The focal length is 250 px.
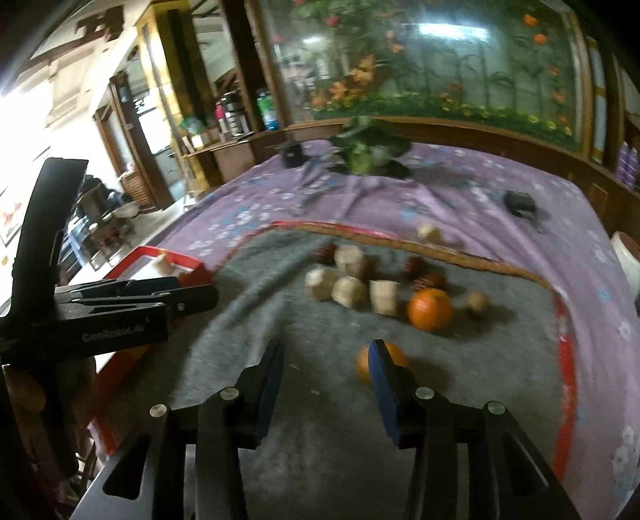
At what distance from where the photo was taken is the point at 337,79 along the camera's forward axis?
1.03m

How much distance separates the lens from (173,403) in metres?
0.17

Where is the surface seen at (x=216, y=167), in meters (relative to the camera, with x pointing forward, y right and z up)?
(1.968, -0.988, 1.094)

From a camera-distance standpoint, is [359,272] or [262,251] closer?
[359,272]

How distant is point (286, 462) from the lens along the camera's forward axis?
13.3cm

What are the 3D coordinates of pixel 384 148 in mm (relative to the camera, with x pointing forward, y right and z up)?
(352, 102, 224)

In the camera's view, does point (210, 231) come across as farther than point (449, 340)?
Yes

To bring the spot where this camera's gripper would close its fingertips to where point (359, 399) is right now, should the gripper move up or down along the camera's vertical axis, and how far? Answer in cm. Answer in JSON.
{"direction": "down", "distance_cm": 4.5}

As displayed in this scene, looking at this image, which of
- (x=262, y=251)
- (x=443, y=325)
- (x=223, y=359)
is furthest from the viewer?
(x=262, y=251)

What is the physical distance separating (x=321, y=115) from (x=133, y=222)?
11.917 ft

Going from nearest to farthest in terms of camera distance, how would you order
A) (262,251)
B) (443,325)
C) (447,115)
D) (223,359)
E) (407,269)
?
(443,325) < (223,359) < (407,269) < (262,251) < (447,115)

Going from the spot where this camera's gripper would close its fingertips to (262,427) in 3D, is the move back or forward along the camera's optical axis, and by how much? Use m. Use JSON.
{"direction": "back", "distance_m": 0.058}

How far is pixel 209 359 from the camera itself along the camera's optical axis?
20.2 centimetres

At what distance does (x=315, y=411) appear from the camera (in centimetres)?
15.9

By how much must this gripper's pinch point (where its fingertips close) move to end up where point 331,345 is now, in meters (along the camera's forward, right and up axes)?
(0.068, 0.006, -0.013)

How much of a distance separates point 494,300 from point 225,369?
0.823ft

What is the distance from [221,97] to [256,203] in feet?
6.50

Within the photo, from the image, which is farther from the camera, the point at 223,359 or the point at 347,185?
the point at 347,185

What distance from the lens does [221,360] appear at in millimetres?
200

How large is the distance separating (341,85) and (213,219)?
119.2 centimetres

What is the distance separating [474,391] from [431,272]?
123 millimetres

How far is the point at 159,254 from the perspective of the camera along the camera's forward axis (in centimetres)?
35.3

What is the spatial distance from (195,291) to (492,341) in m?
0.23

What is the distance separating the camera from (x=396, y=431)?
0.221ft

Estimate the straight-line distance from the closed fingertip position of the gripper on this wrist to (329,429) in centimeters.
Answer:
6.5

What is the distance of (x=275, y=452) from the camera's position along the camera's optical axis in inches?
5.48

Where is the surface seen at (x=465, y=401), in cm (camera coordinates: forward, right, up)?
(13.9, 10.1, -8.3)
